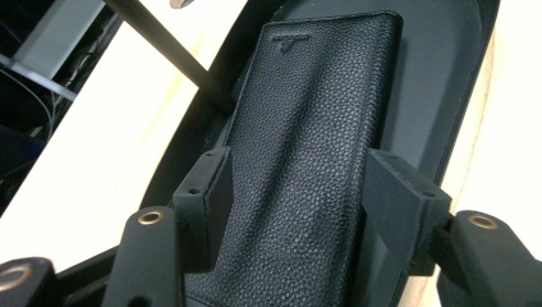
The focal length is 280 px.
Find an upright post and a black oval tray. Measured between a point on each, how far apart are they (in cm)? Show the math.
Upright post: at (173, 54), depth ≈ 15.6 cm
Black oval tray: at (441, 77), depth ≈ 15.9 cm
Difference in the image plane ≈ 15.4 cm
Depth difference = 15.9 − 15.6 = 0.3 cm
Distance = √(difference in the image plane² + depth difference²) = √(15.4² + 0.3²) = 15.4 cm
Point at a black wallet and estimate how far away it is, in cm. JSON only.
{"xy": [312, 128], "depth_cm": 16.2}
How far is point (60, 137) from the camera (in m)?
0.303
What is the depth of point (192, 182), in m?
0.078
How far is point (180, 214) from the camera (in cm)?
7.3
